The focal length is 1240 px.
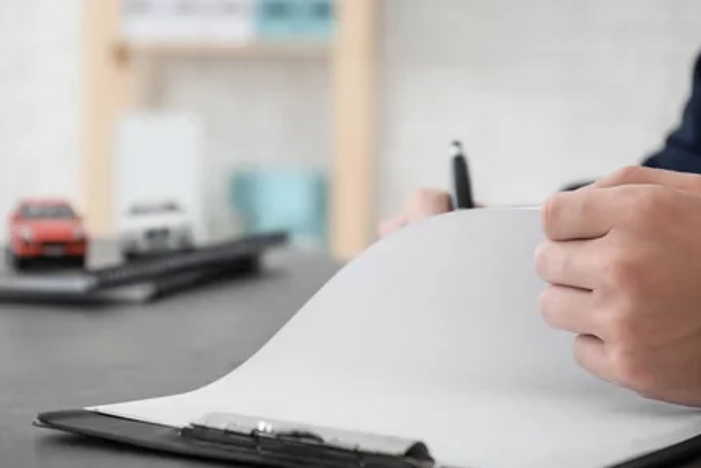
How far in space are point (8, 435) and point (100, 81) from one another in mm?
2676

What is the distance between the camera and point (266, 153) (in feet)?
10.6

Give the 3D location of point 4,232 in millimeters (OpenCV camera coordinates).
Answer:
(-1022, -5, 3649)

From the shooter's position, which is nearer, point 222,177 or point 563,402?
point 563,402

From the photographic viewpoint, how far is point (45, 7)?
11.5 feet

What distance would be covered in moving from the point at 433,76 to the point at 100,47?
2.79 feet

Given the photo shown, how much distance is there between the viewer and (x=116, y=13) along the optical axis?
3.13 metres

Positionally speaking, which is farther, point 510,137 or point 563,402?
point 510,137

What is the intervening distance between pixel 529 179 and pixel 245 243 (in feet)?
5.89

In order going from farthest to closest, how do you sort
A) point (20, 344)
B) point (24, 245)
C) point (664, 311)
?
point (24, 245) → point (20, 344) → point (664, 311)

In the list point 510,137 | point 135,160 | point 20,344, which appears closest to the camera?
point 20,344

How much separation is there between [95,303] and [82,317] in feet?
0.31

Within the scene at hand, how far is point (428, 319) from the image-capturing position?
2.32ft

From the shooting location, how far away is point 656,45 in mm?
3043

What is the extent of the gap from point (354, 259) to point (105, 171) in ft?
8.26

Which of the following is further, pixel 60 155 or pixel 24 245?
pixel 60 155

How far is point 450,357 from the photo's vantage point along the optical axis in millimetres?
688

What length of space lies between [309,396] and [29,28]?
10.2 feet

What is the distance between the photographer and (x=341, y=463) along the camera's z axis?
0.51 m

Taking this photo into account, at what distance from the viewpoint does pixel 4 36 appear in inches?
141

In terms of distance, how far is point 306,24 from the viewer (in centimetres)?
303

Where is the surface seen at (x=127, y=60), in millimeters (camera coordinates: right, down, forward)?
(-574, -448, 3193)

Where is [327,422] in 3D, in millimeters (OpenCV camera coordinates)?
(-11, 89, 588)
